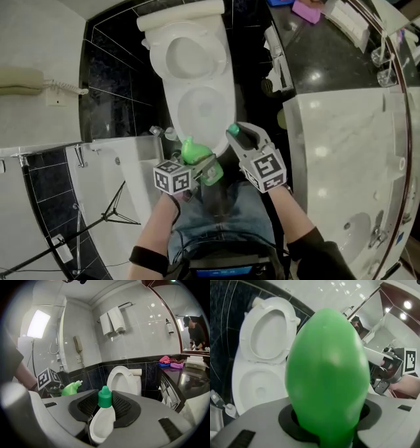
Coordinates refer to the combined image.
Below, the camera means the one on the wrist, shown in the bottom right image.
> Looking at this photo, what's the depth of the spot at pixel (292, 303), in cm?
approximately 44.0 centimetres
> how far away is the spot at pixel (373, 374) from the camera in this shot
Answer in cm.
approximately 13.4 centimetres
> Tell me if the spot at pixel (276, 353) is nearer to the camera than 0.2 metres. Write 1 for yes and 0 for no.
0
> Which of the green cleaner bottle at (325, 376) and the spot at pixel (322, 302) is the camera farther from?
the spot at pixel (322, 302)
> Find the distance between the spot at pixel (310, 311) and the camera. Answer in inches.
approximately 21.5 inches
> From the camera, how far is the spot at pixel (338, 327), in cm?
approximately 5.4 centimetres
